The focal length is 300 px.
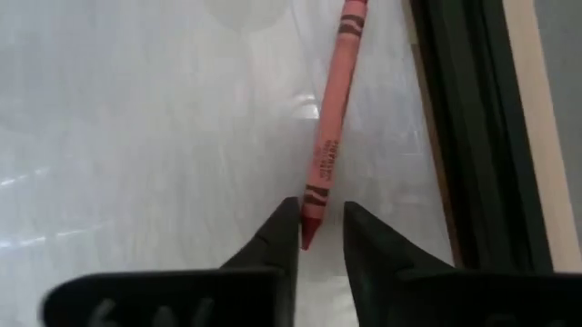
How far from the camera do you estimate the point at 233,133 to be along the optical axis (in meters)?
0.103

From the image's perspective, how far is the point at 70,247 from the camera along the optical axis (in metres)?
0.104

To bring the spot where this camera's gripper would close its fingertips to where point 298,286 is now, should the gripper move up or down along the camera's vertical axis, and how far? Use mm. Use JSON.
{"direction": "down", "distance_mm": 25}

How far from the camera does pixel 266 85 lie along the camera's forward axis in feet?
0.337

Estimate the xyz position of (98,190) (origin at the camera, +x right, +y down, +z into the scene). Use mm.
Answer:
(-70, 10, 104)

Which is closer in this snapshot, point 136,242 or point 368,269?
point 368,269

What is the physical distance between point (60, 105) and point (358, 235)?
11.2 cm

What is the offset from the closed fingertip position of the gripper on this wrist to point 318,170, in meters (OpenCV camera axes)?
(-0.002, -0.016, -0.009)

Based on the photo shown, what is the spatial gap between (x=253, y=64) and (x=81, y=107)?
0.208ft

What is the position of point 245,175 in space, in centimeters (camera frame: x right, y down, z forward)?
(-1.7, 0.4, 10.3)

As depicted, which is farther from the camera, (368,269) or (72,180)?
(72,180)

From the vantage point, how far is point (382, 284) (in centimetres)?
6.4

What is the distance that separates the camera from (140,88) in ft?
0.339

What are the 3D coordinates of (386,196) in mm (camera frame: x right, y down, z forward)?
(32, 12, 103)

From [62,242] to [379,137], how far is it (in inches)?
4.71

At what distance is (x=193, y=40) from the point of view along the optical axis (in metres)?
0.103

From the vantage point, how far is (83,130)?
0.104m

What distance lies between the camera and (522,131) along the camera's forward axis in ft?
0.305

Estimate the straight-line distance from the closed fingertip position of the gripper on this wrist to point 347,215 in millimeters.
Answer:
20

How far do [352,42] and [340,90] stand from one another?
0.017 metres

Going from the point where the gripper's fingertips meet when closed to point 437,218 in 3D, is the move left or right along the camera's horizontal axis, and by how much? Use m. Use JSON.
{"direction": "right", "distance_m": 0.040}

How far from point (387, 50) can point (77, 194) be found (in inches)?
4.78

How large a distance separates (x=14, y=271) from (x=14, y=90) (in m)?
0.065

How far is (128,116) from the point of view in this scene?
0.104 meters
